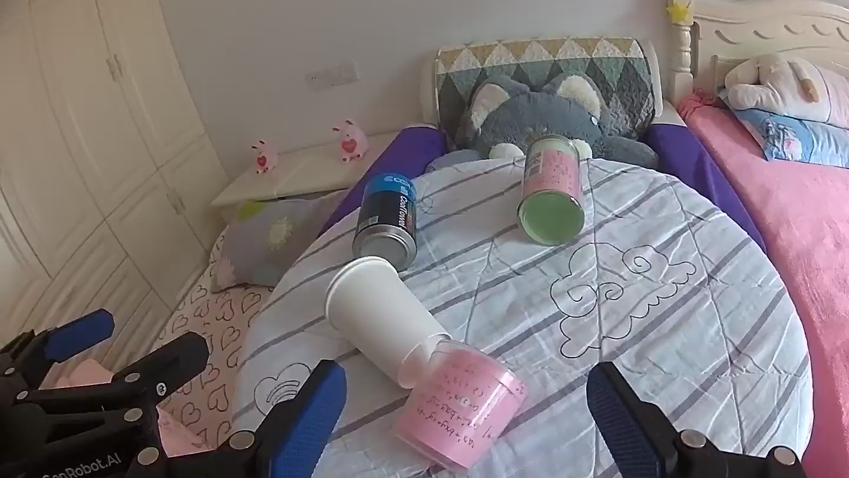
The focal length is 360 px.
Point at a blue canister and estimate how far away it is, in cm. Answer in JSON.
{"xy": [387, 209], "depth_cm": 36.6}
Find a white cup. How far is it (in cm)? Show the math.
Pixel: (371, 307)
Edge pixels: (358, 348), (410, 290)
Size in the image = sqrt((410 - 358)^2 + (348 - 290)^2) = 78 px
Physical size ≈ 6.1 cm
Depth = focal length * physical size / size in the image = 360 * 6.1 / 78 = 28.2 cm
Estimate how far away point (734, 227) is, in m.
0.334
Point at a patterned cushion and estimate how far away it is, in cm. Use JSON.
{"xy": [626, 78], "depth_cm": 89.3}
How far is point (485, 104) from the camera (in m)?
0.965
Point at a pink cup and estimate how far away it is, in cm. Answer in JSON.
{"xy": [463, 401], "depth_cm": 20.4}
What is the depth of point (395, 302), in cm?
27.1
